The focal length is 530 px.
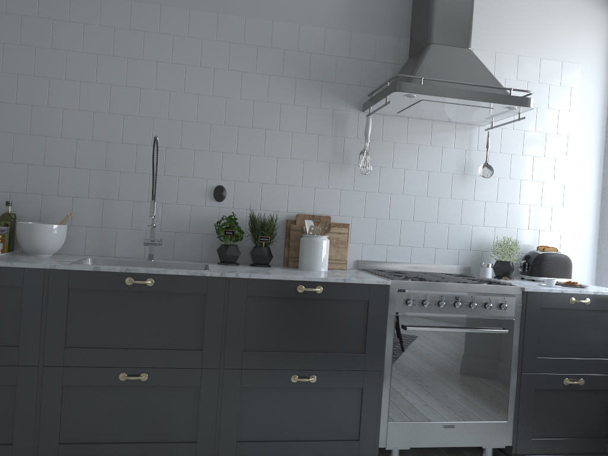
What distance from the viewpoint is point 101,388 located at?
2508 mm

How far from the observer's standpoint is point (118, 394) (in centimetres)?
252

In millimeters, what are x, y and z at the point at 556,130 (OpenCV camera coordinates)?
(1730, -666, 3614)

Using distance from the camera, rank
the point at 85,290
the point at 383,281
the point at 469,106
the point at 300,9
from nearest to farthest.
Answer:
the point at 85,290
the point at 383,281
the point at 469,106
the point at 300,9

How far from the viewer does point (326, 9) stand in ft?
10.8

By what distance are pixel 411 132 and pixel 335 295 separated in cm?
132

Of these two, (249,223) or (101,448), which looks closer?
(101,448)

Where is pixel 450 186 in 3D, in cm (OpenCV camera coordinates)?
(97, -28, 348)

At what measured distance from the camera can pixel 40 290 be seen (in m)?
2.44

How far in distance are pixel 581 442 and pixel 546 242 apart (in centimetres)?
128

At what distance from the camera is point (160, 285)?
2.54m

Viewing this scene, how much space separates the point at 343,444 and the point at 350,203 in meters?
1.42

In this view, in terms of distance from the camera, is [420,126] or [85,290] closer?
[85,290]

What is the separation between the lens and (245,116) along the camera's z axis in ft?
10.5

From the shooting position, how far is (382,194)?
3.39 m

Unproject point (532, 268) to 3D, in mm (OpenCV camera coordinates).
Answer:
(1469, 258, 3387)

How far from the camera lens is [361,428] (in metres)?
2.74

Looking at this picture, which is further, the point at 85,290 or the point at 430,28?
the point at 430,28

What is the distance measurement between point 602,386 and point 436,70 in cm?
204

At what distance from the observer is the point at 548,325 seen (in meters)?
2.95

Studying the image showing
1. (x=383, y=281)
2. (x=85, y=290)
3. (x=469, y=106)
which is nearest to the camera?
(x=85, y=290)

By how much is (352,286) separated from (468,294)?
66 centimetres

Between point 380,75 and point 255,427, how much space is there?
2.23 metres
